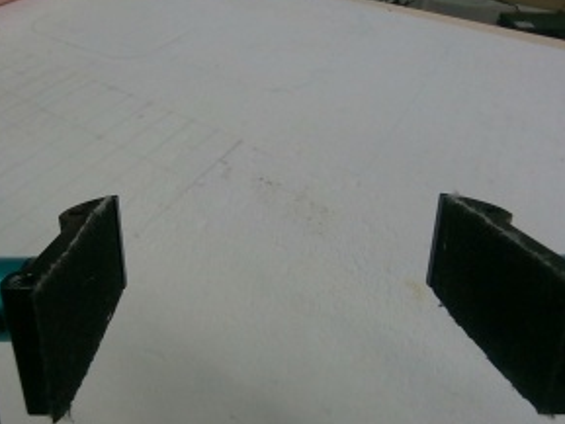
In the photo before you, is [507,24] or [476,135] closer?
[476,135]

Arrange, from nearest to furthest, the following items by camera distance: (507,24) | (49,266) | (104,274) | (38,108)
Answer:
1. (49,266)
2. (104,274)
3. (38,108)
4. (507,24)

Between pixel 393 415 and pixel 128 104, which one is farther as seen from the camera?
pixel 128 104

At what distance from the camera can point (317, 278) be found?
7.78 inches

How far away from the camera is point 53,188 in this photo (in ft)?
0.732

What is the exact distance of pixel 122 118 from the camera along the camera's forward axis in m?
0.275

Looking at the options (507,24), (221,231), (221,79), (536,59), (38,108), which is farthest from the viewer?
(507,24)

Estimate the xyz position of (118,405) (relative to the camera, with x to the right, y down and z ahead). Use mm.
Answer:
(-60, 71, 149)

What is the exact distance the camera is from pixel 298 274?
0.198 meters

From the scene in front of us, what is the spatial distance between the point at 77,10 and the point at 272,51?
215 millimetres

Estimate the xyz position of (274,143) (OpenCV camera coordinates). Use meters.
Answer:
(-0.005, -0.043, 0.266)

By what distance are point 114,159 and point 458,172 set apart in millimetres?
202

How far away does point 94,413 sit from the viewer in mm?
147

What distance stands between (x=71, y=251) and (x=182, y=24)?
369 millimetres

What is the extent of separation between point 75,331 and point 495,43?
1.364 feet

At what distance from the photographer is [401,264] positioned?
207 mm

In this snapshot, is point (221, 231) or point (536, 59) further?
point (536, 59)

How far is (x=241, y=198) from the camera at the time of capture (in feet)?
0.754

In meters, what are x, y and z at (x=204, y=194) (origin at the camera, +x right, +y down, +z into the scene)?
(-0.043, -0.010, 0.229)

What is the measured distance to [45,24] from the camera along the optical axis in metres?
0.374

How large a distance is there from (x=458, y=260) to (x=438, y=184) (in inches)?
6.43

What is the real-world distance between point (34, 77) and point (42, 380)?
31.7cm

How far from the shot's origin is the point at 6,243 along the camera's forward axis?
0.195 metres
